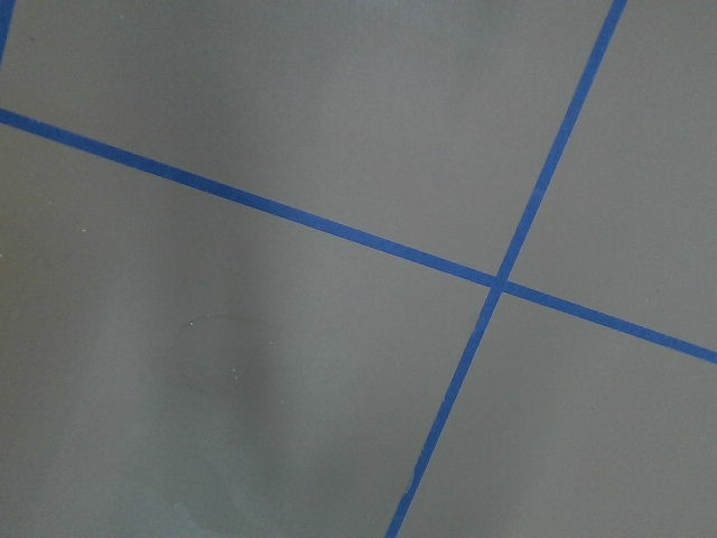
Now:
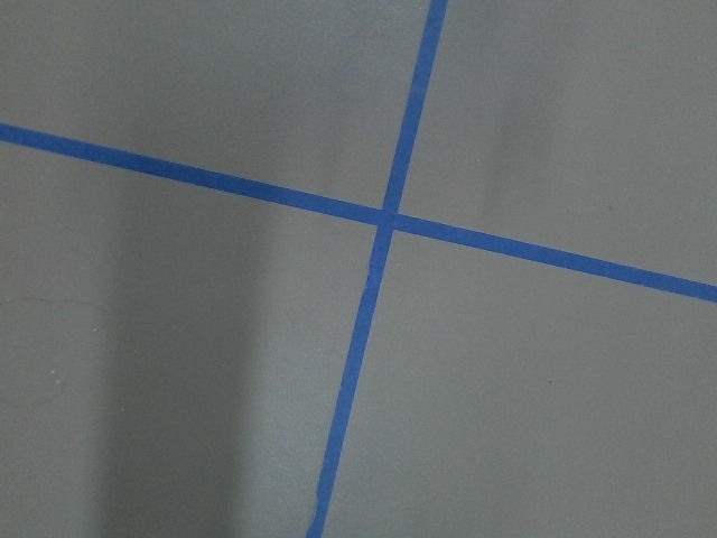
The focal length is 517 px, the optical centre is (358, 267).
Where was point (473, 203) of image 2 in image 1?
[563, 278]
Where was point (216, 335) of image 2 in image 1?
[359, 355]
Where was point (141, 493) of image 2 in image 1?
[285, 462]
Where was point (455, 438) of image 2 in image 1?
[519, 443]
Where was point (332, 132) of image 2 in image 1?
[469, 216]
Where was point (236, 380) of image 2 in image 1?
[368, 388]
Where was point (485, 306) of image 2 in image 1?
[558, 353]
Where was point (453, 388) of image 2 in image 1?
[524, 408]
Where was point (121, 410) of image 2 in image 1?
[279, 402]
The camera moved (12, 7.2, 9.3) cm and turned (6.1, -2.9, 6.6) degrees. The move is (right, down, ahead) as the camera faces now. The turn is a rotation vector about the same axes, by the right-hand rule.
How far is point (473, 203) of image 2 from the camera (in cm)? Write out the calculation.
Match in image 1: (563, 278)
Lens distortion: small
Corrected for the turn = (563, 278) rotated by (-6.1, 2.9, -6.6) degrees = (598, 308)
Disparity in x = 598 - 473 = 125 px
Pixels from centre = 598 - 358 = 240 px
Depth = (focal length · move right - pixels from centre · move ahead) / disparity = (517 · 12 - 240 · 9.3) / 125 = (6204 - 2232) / 125 = 3972 / 125 = 31.8 cm
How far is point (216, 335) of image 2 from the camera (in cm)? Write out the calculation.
Match in image 1: (359, 355)
Lens distortion: small
Corrected for the turn = (359, 355) rotated by (-6.1, 2.9, -6.6) degrees = (399, 411)
Disparity in x = 399 - 216 = 183 px
Pixels from centre = 399 - 358 = 41 px
Depth = (focal length · move right - pixels from centre · move ahead) / disparity = (517 · 12 - 41 · 9.3) / 183 = (6204 - 381.3) / 183 = 5822.7 / 183 = 31.8 cm
